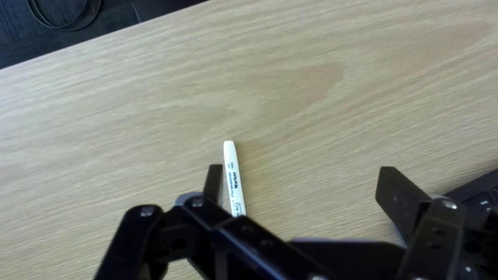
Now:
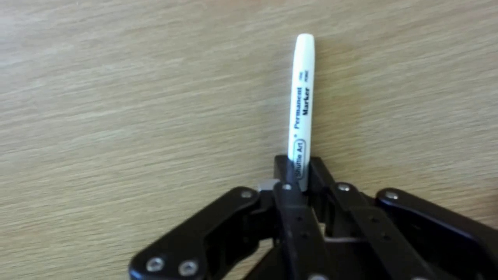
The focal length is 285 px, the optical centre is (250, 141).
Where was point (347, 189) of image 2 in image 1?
on the gripper
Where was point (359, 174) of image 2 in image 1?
[286, 220]
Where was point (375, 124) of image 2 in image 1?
[290, 188]
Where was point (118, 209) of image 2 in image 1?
hidden
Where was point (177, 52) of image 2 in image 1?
[162, 158]
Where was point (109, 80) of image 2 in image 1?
[121, 178]
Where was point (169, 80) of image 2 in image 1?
[159, 174]
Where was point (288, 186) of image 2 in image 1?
on the gripper
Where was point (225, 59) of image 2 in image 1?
[191, 159]
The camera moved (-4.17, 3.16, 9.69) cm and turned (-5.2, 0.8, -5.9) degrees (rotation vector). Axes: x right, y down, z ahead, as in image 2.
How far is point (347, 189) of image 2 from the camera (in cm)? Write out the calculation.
In image 1: it moves with the camera, so can't triangulate
Estimated depth ≈ 12.7 cm
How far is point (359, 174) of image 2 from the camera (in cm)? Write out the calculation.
In image 1: (286, 220)
Lens distortion: small
Without the rotation = (286, 220) rotated by (5.2, -0.8, 5.9) degrees = (274, 196)
Disparity in x = 274 - 359 = -85 px
Pixels from centre = 274 - 250 = 24 px
Depth = (focal length × move right - pixels from centre × move ahead) / disparity = (285 × (-4.17) - 24 × 9.69) / (-85) = (-1188.45 - 232.56) / (-85) = -1421.01 / (-85) = 16.7 cm
